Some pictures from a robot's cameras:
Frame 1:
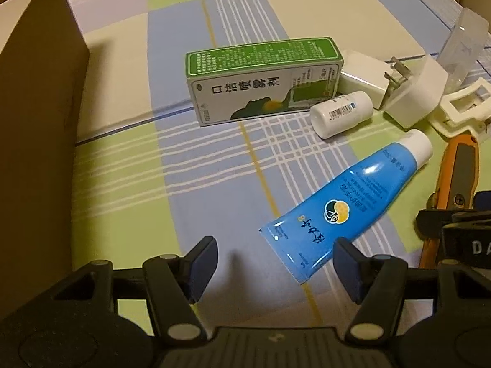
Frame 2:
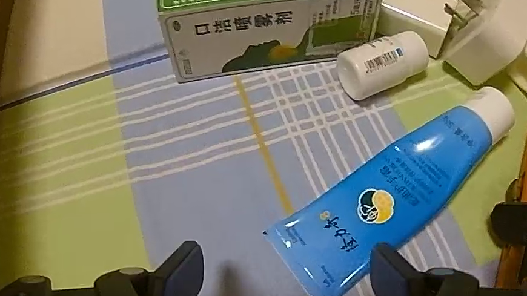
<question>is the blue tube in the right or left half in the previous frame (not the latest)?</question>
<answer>right</answer>
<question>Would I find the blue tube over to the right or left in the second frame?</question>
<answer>right</answer>
